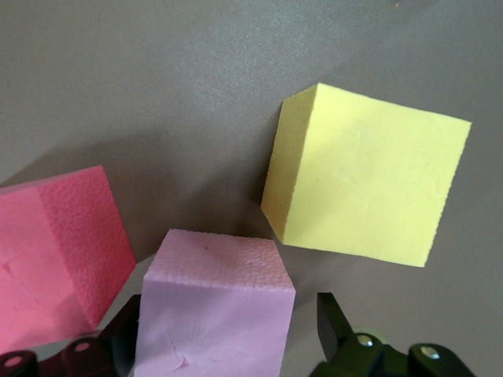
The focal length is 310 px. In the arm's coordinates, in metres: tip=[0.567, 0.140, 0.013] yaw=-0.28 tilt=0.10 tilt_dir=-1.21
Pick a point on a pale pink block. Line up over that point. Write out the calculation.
Pale pink block: pixel (218, 292)
Going straight down, the gripper lands at: (233, 300)
Gap right in the image ≈ -0.005 m
Gap up in the image ≈ 0.028 m
Image right, in the arm's axes = (cos(yaw), sin(yaw)) = (cos(-0.28), sin(-0.28)) = (0.961, -0.276)
Image up, in the arm's axes = (-sin(yaw), cos(yaw)) = (0.276, 0.961)
Move = gap right × image right + gap up × image up = -0.005 × (0.961, -0.276) + 0.028 × (0.276, 0.961) = (0.003, 0.028) m
Goal = tip + move = (0.567, 0.140) + (0.003, 0.028) = (0.570, 0.168) m
Length of the move = √(0.003² + 0.028²) = 0.028 m
Lined up before moving (within 0.02 m)? 0.028 ≥ 0.02, so no
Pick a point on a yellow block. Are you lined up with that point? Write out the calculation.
Yellow block: pixel (362, 168)
Going straight down, the gripper lands at: (233, 300)
Gap right in the image ≈ 0.049 m
Gap up in the image ≈ 0.075 m
Image right, in the arm's axes = (cos(yaw), sin(yaw)) = (cos(-0.28), sin(-0.28)) = (0.961, -0.276)
Image up, in the arm's axes = (-sin(yaw), cos(yaw)) = (0.276, 0.961)
Move = gap right × image right + gap up × image up = 0.049 × (0.961, -0.276) + 0.075 × (0.276, 0.961) = (0.068, 0.059) m
Goal = tip + move = (0.567, 0.140) + (0.068, 0.059) = (0.635, 0.199) m
Length of the move = √(0.068² + 0.059²) = 0.090 m
Lined up (within 0.02 m)? 0.090 ≥ 0.02, so no
